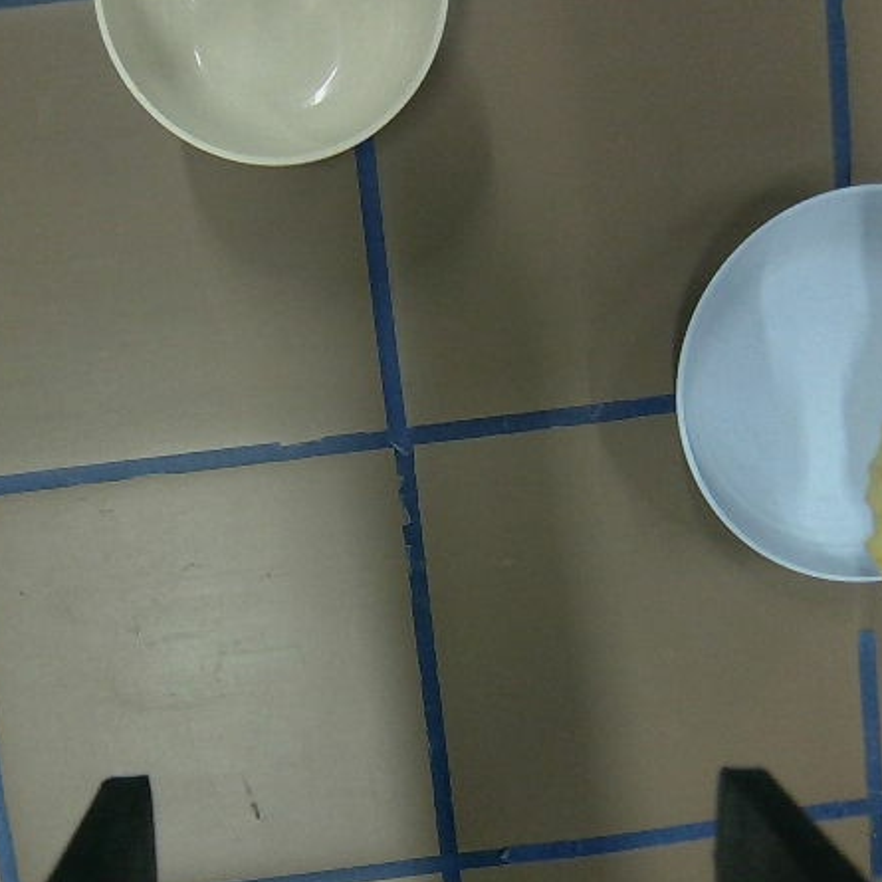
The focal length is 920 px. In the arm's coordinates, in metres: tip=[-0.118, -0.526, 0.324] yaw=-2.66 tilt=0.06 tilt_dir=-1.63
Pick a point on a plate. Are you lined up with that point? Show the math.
Plate: pixel (785, 389)
Spot straight below the gripper: (368, 532)
Gap right in the picture ≈ 0.221 m
Gap up in the picture ≈ 0.071 m
Picture right, in the arm's axes = (cos(yaw), sin(yaw)) = (cos(-2.66), sin(-2.66)) = (-0.886, -0.463)
Picture up, in the arm's axes = (-sin(yaw), cos(yaw)) = (0.463, -0.886)
Move = gap right · picture right + gap up · picture up = 0.221 · (-0.886, -0.463) + 0.071 · (0.463, -0.886) = (-0.163, -0.165) m
Goal = tip + move = (-0.118, -0.526) + (-0.163, -0.165) = (-0.281, -0.691) m
Distance to move = √((-0.163)² + (-0.165)²) = 0.232 m
Lined up (within 0.02 m)? 0.232 ≥ 0.02, so no
